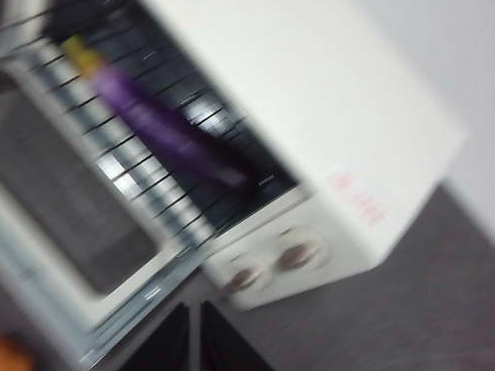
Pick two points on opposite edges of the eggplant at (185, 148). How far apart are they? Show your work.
Real size ≈ 20.5 cm
Opposite edges: (77, 68), (245, 192)
Apparent size = √((245 − 77)² + (192 − 68)²) = 209 px
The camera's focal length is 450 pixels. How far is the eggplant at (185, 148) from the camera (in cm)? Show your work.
Distance = focal length × real size / apparent size = 450 × 20.5 / 209 = 44.1 cm
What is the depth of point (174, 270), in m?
0.45
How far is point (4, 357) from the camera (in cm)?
32.0
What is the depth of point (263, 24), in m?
0.34
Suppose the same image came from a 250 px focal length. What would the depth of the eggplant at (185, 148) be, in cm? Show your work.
Distance = focal length × real size / apparent size = 250 × 20.5 / 209 = 24.5 cm
